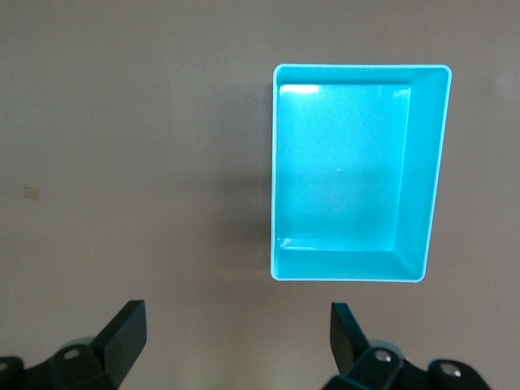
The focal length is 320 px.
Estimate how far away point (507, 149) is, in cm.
53.4
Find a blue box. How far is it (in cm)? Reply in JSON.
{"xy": [358, 129], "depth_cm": 53.2}
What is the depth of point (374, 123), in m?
0.529
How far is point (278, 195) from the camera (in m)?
0.563
